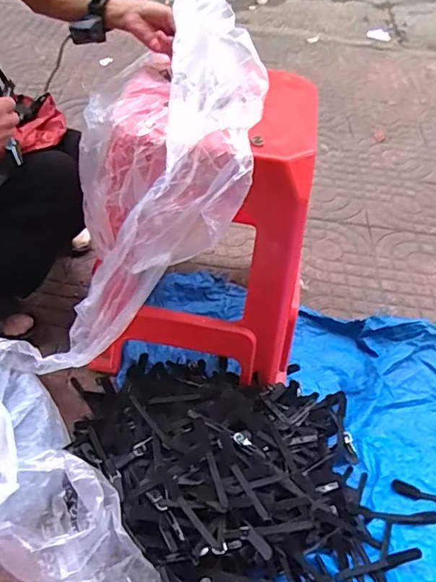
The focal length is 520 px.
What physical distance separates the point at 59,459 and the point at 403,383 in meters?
0.71

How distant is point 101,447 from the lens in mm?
885

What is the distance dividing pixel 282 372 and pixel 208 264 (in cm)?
36.5

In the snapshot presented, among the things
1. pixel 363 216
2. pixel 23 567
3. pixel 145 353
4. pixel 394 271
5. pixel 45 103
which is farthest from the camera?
pixel 363 216

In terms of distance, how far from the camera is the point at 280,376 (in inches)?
41.60

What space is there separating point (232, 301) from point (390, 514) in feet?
1.73

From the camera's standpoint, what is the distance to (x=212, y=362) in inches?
42.21

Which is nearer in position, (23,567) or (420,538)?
(23,567)

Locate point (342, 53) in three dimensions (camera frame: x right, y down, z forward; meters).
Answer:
(0.539, -1.042, 2.379)

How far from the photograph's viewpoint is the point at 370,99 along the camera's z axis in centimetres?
207.6

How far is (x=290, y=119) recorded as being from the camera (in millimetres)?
811

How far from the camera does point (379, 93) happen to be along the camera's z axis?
82.79 inches

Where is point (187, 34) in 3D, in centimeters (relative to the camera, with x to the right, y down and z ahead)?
(-4.5, -36.3, 75.2)

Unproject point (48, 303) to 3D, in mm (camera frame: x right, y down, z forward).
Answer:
(-379, 28, 1137)

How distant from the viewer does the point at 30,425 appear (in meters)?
0.84

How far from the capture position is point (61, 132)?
90.7 cm

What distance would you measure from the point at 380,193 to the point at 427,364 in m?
0.67

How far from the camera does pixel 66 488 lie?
33.26 inches

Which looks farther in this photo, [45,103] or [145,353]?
[145,353]

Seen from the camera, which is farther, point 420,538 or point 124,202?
point 420,538

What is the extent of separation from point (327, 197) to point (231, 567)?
1.08m

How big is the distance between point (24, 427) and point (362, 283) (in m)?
0.87

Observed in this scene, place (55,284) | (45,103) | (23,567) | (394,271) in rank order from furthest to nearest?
(394,271) → (55,284) → (45,103) → (23,567)
